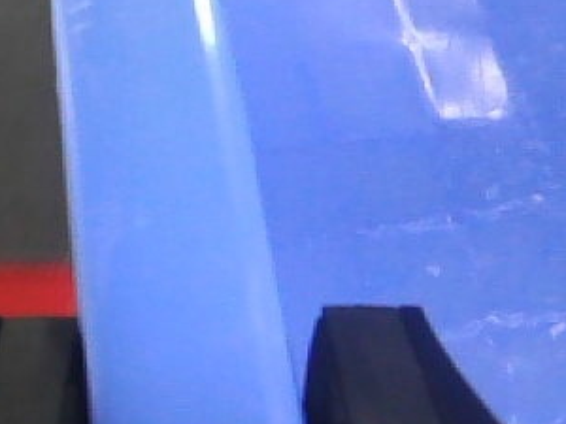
Q: Tell me how far into the scene the bin at (508, 106) sits, measured from the camera.
A: 0.31 m
B: 0.52 m
A: A: 0.31 m
Q: I wonder if the spot at (297, 42) is further away from the camera than the spot at (155, 321).
A: Yes
B: No
A: A: Yes
Q: Now find how far the spot at (223, 83) is from the bin at (508, 106).
A: 0.13 m
B: 0.21 m
A: B: 0.21 m
